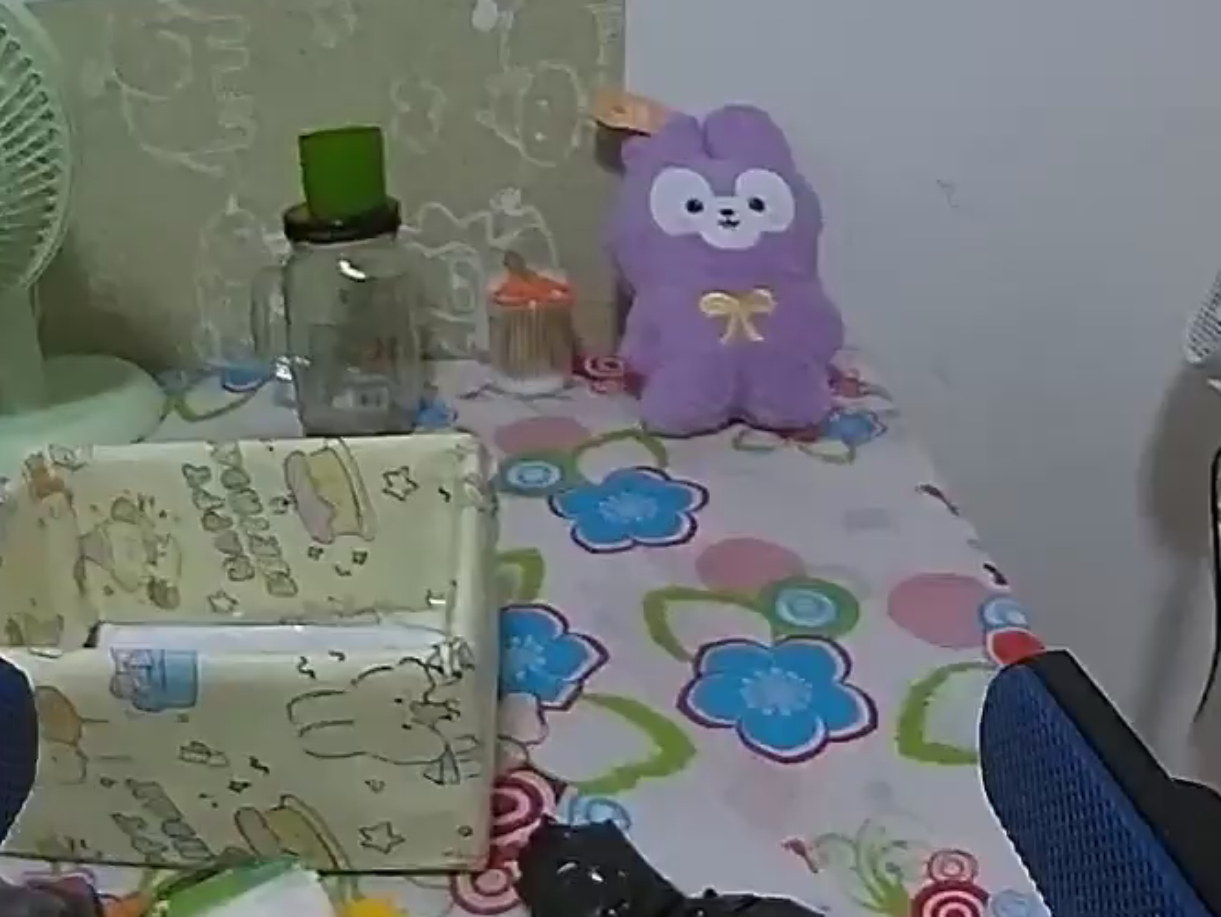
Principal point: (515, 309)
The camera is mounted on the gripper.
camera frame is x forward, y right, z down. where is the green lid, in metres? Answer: 0.653, -0.100, -0.103
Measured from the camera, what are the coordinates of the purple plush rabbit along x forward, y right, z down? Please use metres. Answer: 0.686, 0.128, -0.068
